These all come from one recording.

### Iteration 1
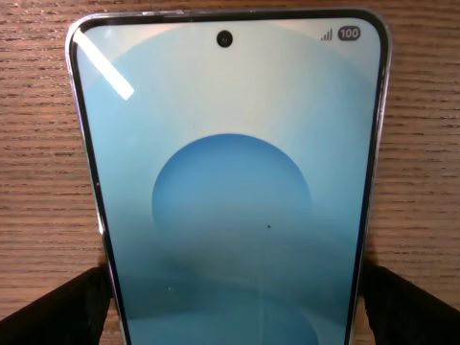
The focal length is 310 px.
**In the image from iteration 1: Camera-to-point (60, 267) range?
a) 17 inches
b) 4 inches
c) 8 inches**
b

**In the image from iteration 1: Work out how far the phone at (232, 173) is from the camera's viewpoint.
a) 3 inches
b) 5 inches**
a


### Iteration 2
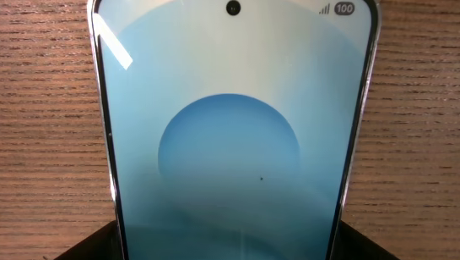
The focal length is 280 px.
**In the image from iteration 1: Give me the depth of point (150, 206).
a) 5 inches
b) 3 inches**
b

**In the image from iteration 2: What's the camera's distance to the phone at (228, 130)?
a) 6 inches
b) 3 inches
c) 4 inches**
b

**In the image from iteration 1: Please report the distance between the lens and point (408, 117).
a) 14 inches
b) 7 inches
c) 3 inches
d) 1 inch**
c

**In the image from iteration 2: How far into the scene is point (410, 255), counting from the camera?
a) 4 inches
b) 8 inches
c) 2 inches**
a

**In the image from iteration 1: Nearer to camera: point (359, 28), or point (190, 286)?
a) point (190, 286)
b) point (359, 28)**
b

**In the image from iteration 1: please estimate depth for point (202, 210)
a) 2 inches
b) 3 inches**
b

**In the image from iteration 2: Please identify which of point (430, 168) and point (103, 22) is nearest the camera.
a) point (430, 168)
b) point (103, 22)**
b

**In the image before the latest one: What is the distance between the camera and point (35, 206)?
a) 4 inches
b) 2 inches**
a

